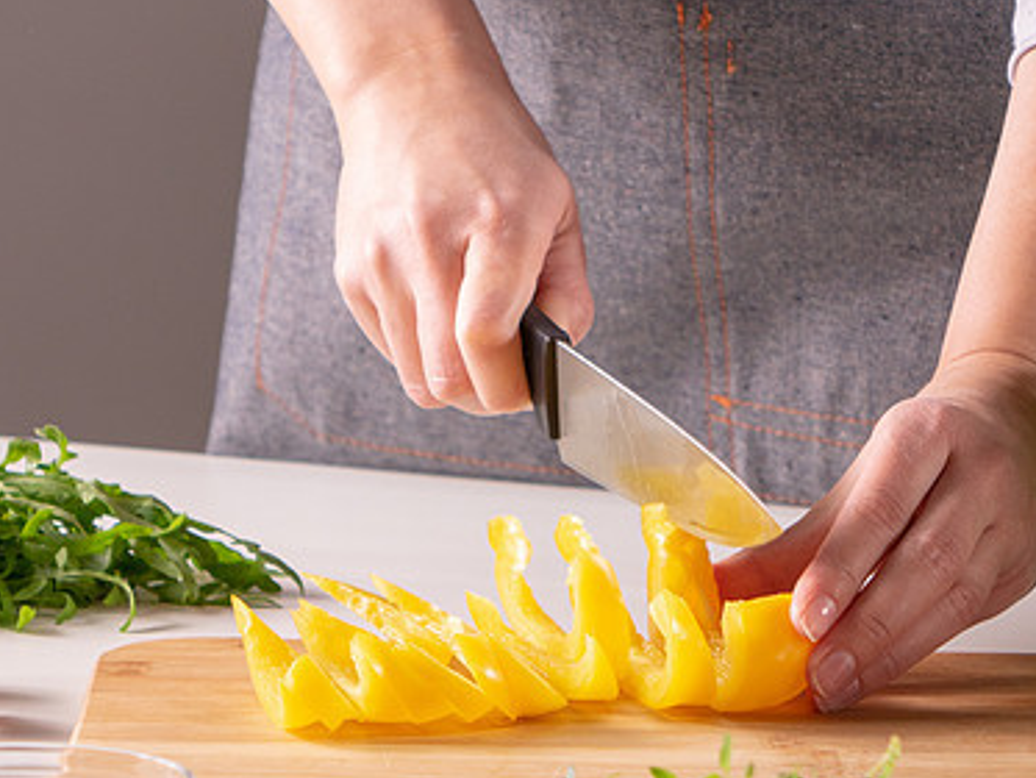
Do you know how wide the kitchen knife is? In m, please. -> ~0.030 m
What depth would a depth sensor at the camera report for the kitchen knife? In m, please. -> ~1.145 m
